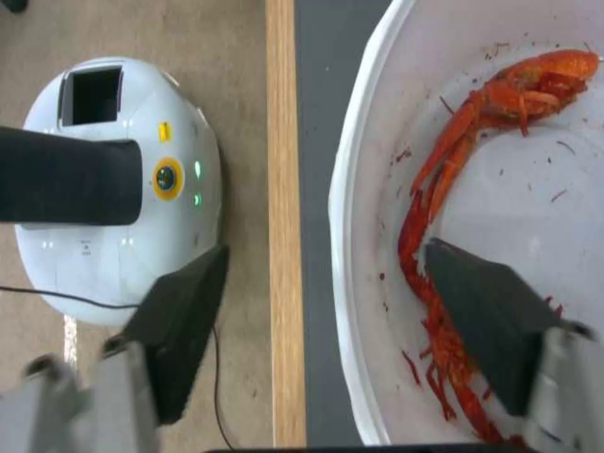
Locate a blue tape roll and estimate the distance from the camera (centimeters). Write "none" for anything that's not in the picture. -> none
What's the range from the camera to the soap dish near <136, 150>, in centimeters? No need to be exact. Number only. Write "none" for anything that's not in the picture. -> none
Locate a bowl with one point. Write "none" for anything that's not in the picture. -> <503, 201>
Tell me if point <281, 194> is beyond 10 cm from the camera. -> Yes.
